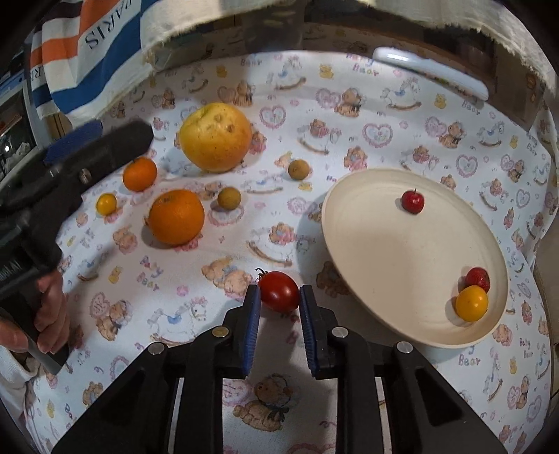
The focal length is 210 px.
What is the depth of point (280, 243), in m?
0.175
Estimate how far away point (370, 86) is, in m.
0.173
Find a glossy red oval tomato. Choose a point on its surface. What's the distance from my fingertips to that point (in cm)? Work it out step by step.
Where the fingertips would meet: pixel (281, 294), depth ~ 12.9 cm
Glossy red oval tomato: pixel (278, 289), depth ~ 11.7 cm
Ahead = object depth - fingertip depth = 11.7 - 12.9 = -1.2 cm
Right of the fingertips ~ -0.2 cm
Down from the fingertips ~ -0.7 cm
Total distance = sqrt(ahead**2 + right**2 + down**2) = sqrt((-1.2)**2 + (-0.2)**2 + (-0.7)**2) = 1.4 cm
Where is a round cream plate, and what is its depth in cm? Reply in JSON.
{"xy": [402, 262], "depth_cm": 15.1}
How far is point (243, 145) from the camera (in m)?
0.226
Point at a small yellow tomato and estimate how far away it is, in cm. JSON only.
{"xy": [105, 205], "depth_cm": 19.6}
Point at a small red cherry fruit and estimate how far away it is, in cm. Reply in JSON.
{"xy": [412, 200], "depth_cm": 18.4}
